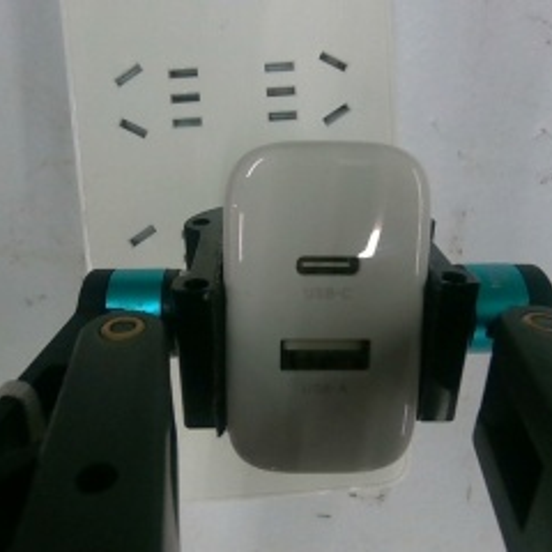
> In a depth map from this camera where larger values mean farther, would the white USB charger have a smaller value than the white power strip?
Yes
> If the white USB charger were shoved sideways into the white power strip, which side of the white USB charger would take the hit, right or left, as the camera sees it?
Left
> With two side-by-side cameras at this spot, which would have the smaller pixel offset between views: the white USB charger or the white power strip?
The white power strip
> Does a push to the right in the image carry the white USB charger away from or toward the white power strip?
Away from
